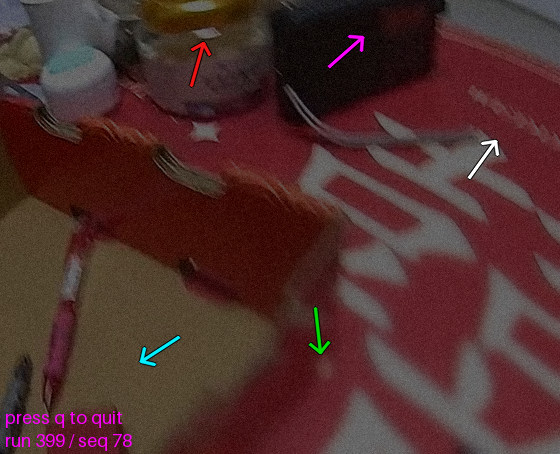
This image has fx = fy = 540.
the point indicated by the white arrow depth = 39.1 centimetres
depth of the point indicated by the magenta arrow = 38.4 centimetres
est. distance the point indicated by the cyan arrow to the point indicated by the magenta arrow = 27.8 centimetres
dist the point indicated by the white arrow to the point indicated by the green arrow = 24.3 centimetres
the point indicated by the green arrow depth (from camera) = 24.8 centimetres
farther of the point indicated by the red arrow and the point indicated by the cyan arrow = The point indicated by the red arrow
